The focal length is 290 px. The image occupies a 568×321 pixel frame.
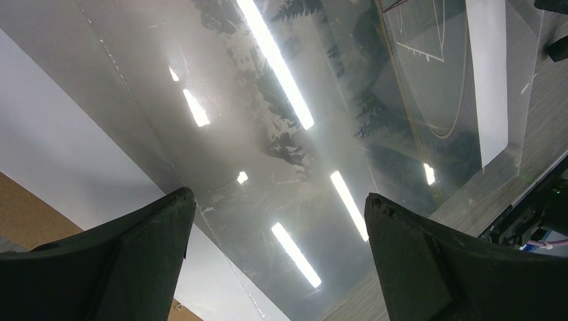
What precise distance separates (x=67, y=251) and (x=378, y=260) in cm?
10.9

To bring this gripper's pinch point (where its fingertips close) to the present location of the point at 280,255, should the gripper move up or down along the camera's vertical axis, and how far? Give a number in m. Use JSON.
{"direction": "down", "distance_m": 0.046}

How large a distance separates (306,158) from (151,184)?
8.8 cm

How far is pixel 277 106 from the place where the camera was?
0.158m

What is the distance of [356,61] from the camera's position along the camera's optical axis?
171mm

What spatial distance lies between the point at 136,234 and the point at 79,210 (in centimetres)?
6.3

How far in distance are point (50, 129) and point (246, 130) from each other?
8.4 centimetres

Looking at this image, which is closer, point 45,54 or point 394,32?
point 45,54

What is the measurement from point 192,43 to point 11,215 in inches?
4.17

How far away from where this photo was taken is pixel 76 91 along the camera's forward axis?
115 millimetres

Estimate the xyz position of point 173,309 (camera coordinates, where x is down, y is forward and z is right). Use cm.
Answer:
(9.0, 17.4, -6.7)

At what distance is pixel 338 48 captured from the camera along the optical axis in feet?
0.534

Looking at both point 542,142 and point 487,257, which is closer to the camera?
point 487,257

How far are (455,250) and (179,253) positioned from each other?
0.108 metres

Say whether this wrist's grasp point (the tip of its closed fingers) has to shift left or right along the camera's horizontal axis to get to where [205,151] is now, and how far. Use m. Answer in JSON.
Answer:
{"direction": "left", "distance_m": 0.037}

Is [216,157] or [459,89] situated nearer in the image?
[216,157]

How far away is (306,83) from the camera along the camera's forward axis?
0.161 metres

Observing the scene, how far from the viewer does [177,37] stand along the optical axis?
0.125 meters

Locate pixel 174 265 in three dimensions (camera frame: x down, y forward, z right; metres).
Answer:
(0.045, 0.123, -0.047)

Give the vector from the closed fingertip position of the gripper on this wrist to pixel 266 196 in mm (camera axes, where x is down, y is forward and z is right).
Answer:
(3, 26, -8)

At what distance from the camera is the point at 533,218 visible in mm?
365

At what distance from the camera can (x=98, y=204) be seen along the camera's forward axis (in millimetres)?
134

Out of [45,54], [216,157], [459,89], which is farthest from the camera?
[459,89]

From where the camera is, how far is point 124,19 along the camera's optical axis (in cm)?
11.4

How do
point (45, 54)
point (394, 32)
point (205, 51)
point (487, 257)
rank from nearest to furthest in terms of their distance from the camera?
1. point (487, 257)
2. point (45, 54)
3. point (205, 51)
4. point (394, 32)

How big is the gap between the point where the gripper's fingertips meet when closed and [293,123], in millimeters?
44

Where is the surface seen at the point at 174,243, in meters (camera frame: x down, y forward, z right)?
(0.035, 0.122, -0.047)
